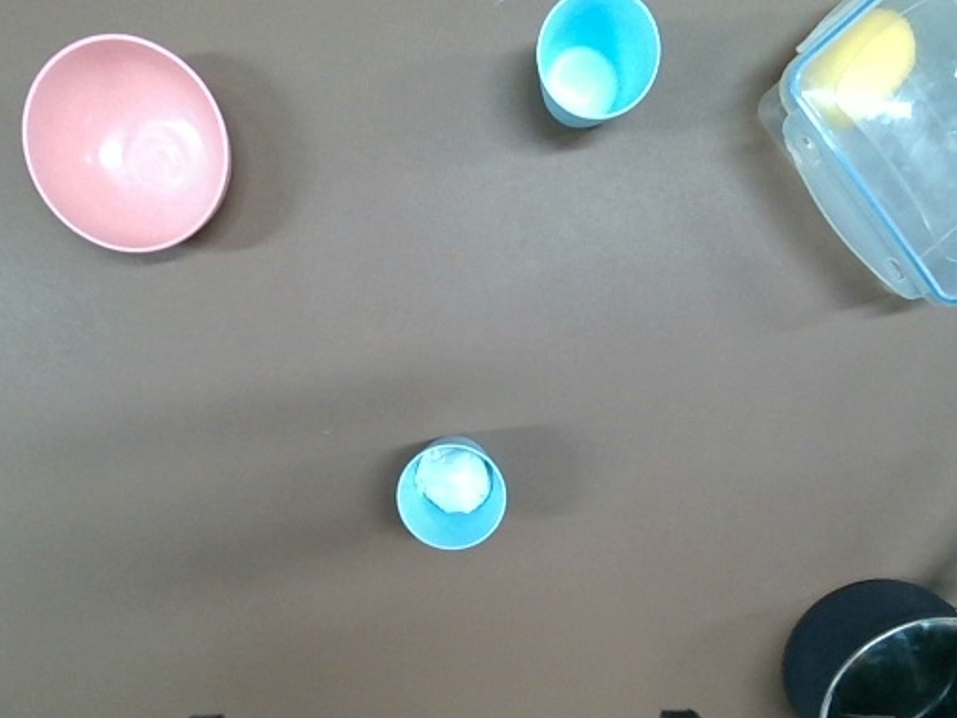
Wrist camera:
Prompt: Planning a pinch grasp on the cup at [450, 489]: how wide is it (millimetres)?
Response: 81 millimetres

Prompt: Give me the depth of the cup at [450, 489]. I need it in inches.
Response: 22.4 inches

